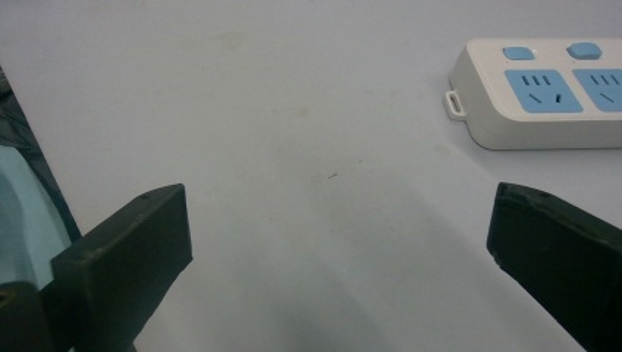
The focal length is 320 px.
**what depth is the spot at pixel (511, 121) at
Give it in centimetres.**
17.0 centimetres

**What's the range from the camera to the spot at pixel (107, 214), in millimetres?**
161 millimetres

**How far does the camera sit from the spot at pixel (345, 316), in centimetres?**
14.2 centimetres

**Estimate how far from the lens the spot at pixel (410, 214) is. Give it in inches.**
6.6 inches

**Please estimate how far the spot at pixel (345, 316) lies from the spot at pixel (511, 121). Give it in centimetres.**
13.3 centimetres

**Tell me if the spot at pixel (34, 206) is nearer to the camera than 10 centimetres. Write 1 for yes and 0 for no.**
0

